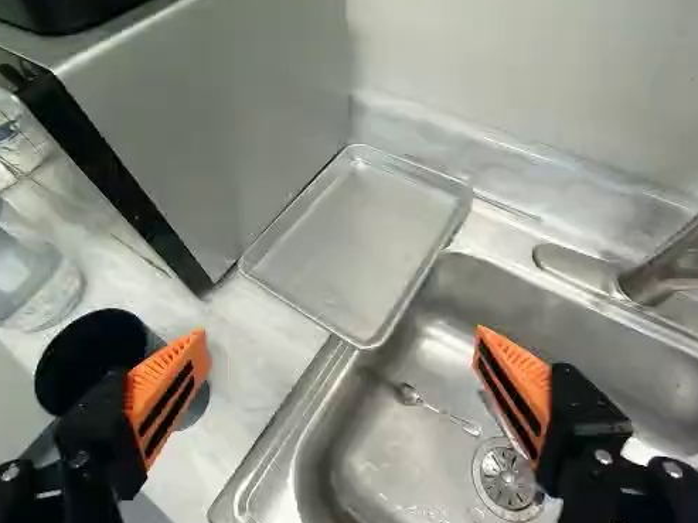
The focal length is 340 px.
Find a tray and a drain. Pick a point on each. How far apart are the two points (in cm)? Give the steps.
Tray: pixel (351, 248), depth ≈ 51.1 cm
Drain: pixel (510, 492), depth ≈ 51.9 cm
Gap across the image ≈ 45.3 cm
Depth gap = 51.9 - 51.1 = 0.8 cm
Straight-line distance = √(gap across the image² + depth gap²) = √(45.3² + 0.8²) = 45.3 cm
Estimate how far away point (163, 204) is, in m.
0.329
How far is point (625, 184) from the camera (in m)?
0.444
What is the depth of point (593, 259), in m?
0.476
